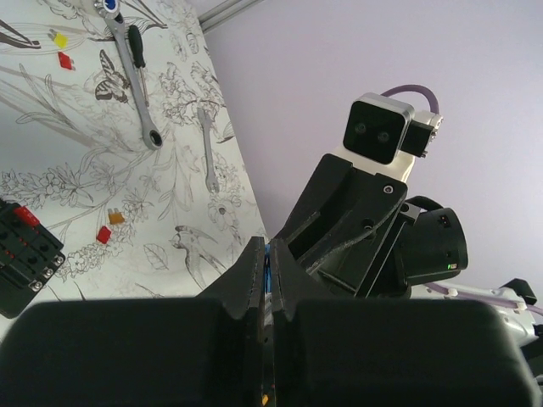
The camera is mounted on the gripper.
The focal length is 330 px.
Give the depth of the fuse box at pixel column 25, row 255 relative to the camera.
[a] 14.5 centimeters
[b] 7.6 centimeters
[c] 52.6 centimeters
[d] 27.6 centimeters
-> d
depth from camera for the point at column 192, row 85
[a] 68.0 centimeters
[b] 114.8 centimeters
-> a
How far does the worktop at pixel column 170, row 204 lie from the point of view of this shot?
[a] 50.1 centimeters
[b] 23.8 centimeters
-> a
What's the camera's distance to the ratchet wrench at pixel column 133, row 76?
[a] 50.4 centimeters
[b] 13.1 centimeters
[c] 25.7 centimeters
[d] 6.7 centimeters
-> a
